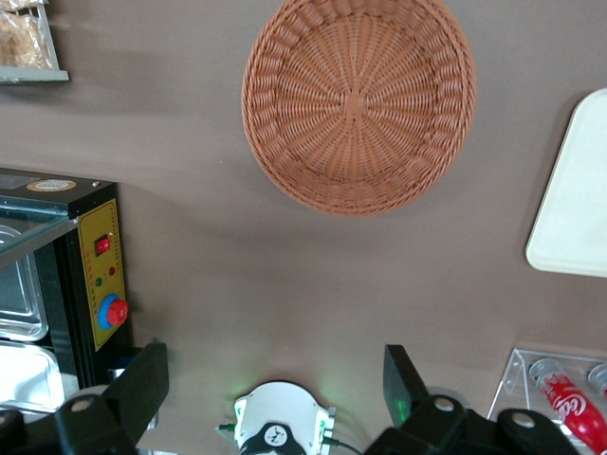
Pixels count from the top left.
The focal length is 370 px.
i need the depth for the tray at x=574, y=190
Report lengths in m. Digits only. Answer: 0.532
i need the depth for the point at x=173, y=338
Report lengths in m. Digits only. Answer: 0.693
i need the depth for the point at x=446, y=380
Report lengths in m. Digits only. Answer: 0.678
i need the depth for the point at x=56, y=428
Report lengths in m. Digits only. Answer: 0.098
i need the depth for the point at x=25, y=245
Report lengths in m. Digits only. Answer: 0.414
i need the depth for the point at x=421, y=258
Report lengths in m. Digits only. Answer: 0.592
